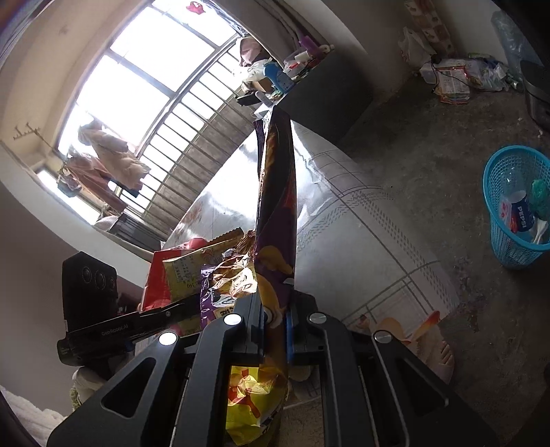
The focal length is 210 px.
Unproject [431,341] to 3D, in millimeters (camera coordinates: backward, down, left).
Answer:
(-81, 65, -89)

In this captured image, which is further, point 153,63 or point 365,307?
point 153,63

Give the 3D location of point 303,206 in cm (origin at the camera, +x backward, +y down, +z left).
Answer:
(-22.4, -2.2, -3.2)

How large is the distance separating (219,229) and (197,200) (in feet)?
0.93

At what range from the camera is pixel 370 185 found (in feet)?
0.65

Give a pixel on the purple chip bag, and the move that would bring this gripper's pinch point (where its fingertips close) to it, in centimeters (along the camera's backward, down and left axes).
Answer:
(276, 206), offset (2.6, -4.7, -0.1)

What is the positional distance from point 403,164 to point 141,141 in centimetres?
257.3

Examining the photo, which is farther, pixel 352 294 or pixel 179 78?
pixel 179 78

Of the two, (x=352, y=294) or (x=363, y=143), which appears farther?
(x=363, y=143)

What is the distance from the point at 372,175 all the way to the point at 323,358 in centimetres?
89.2

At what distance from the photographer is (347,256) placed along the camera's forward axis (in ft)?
0.49

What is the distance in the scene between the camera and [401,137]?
0.77 meters

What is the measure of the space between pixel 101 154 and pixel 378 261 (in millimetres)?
2181

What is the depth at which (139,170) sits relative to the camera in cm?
166.6

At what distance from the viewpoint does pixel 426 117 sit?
0.69 meters

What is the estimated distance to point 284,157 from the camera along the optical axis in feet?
0.38

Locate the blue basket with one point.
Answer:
[508,240]

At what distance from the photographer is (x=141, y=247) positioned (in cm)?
164.3

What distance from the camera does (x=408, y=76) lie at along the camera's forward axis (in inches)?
33.87

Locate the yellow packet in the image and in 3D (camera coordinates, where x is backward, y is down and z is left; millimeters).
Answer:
[187,275], at (-198, 49, 86)
